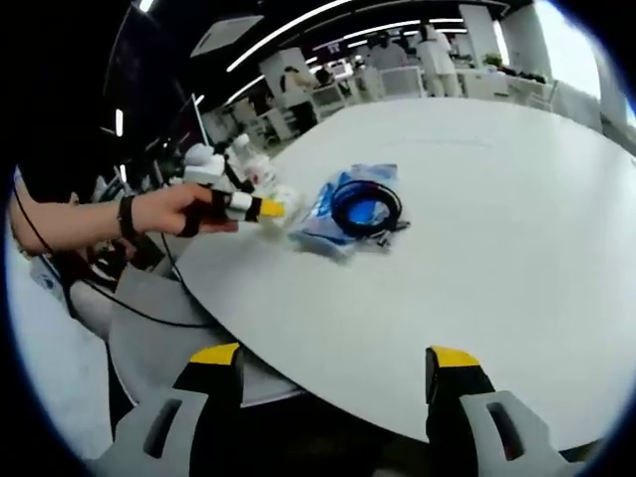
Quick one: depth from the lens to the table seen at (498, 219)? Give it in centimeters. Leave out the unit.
21.5
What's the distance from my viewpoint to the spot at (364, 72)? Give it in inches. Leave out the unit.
121.4
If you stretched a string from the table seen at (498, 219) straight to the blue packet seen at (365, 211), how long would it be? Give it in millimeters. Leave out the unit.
208
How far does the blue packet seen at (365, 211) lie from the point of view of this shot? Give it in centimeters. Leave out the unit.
31.7
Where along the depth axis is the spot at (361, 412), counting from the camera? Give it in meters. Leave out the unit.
0.143
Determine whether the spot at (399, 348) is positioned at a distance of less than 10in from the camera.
Yep.
